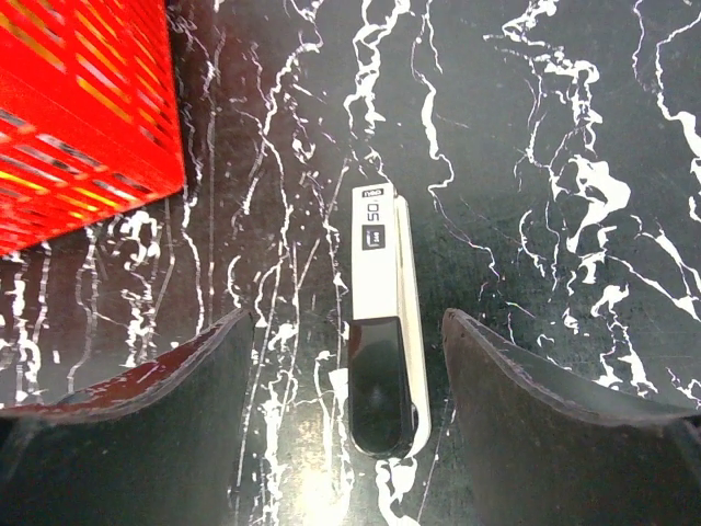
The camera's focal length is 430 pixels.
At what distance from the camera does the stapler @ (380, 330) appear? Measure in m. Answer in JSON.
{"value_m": 0.206}

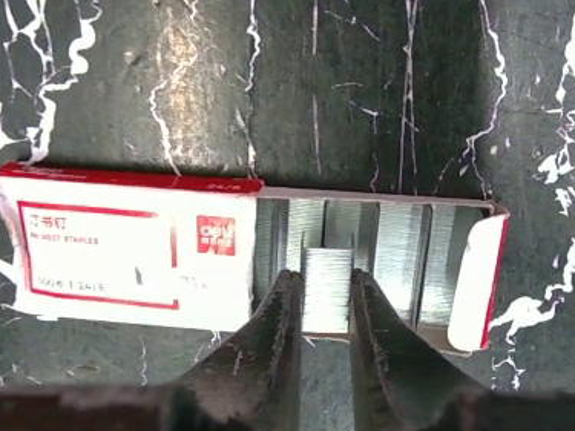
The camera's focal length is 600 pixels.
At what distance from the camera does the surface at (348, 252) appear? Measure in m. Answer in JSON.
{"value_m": 0.150}

